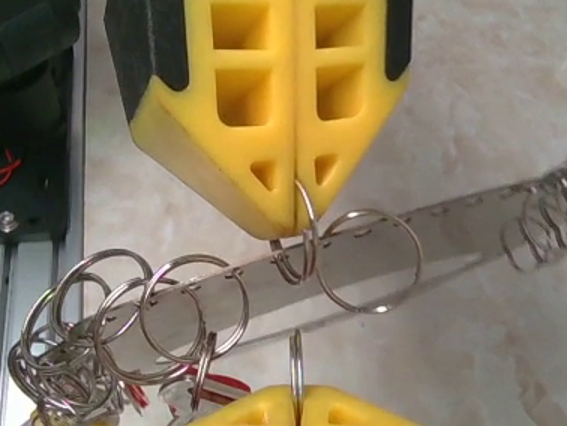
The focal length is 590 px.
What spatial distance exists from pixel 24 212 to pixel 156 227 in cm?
8.7

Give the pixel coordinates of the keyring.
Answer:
(531,227)

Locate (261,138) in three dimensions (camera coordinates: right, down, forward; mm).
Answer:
(-4, -13, 105)

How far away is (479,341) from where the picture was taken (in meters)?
0.392

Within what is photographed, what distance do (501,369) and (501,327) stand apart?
0.031m

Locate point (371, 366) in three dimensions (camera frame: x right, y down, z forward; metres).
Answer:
(0.055, 0.097, 0.373)

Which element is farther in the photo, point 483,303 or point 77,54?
point 77,54

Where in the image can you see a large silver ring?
(420, 258)

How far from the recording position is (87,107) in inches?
18.59

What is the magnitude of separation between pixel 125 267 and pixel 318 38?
0.306 metres

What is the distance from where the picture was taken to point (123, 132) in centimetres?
46.0

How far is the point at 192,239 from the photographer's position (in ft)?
1.347

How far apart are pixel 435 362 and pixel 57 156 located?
0.980 ft

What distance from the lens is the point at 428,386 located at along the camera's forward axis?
1.212 feet

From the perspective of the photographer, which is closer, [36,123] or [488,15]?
[36,123]

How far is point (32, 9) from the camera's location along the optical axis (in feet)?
1.108

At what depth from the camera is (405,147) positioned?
490 millimetres

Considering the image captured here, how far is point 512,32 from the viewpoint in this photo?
61.1 centimetres

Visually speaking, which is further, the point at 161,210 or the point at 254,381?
the point at 161,210
